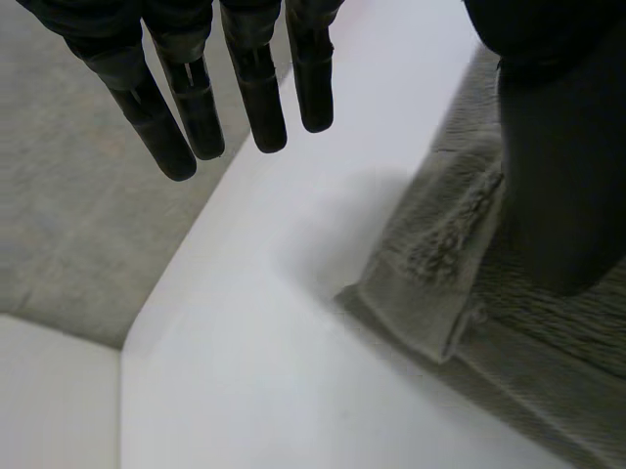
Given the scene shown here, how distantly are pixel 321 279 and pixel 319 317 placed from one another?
0.085 ft

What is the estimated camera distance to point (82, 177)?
1.616 ft

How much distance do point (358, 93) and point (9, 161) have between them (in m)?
0.423

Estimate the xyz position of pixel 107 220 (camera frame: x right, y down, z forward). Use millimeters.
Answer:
(-280, -24, 518)

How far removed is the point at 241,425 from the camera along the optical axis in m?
0.236

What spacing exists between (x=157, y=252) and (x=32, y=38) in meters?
0.294

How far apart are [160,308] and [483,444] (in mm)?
442

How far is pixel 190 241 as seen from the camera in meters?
0.532

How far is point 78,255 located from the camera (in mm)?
514

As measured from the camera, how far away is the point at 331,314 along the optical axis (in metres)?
0.219

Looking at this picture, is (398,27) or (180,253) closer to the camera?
(398,27)

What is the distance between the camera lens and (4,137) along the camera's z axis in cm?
44.8

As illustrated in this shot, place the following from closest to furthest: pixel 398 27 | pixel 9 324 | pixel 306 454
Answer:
pixel 306 454, pixel 398 27, pixel 9 324

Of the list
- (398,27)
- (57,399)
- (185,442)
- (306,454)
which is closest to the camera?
(306,454)

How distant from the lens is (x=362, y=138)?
28.9 cm

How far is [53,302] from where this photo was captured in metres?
0.515

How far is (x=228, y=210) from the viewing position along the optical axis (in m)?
0.464

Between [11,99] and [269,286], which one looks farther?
[11,99]

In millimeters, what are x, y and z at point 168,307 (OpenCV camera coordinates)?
(-176, 85, 465)

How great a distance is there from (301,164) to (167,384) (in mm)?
241

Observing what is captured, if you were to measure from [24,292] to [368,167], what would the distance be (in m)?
0.492

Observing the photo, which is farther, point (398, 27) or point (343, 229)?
point (398, 27)

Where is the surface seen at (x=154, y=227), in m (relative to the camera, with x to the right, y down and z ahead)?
(-0.228, -0.015, 0.546)
